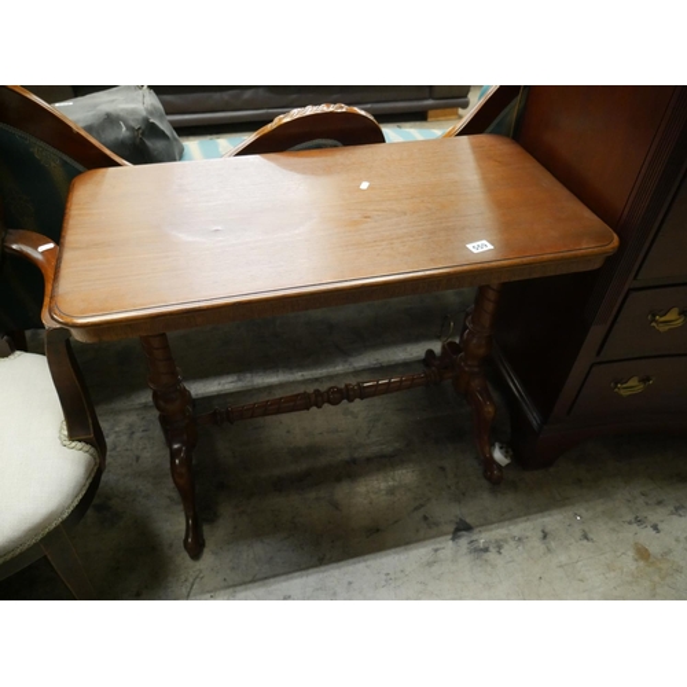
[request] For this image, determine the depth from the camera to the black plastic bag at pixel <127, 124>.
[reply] ~1.90 m
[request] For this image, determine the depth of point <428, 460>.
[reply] ~1.96 m
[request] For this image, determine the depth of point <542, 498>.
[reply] ~1.88 m
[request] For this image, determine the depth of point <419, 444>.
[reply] ~2.00 m
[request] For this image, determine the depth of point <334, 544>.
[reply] ~1.78 m
